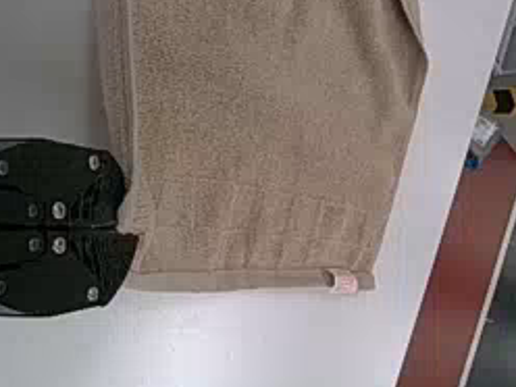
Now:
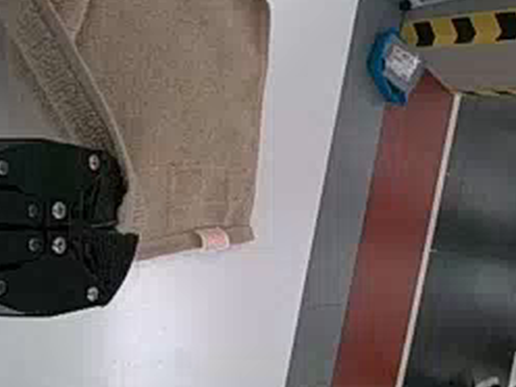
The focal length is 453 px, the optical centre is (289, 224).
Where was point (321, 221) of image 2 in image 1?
hidden
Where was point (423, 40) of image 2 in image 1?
[501, 107]
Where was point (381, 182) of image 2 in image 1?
[444, 244]
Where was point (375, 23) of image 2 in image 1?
hidden
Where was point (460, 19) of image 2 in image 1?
out of view
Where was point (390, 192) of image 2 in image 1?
[451, 256]
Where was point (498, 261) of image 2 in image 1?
out of view
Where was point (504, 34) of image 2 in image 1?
out of view
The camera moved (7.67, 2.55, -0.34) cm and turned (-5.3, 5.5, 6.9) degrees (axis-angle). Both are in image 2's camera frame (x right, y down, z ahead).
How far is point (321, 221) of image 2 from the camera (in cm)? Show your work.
In image 1: hidden, so can't triangulate
Estimated depth ~ 194.3 cm
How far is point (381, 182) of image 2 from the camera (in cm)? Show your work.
In image 1: (444, 244)
Lens distortion: small
With the camera's turn undone = (444, 244) rotated by (5.3, -5.5, -6.9) degrees = (396, 186)
Disparity in x = 396 - 381 = 15 px
Pixels from centre = 396 - 289 = 107 px
Depth = (focal length * move right - pixels from centre * move ahead) / disparity = (453 * 7.67 - 107 * (-0.34)) / 15 = (3474.51 - (-36.38)) / 15 = 3510.89 / 15 = 234.1 cm
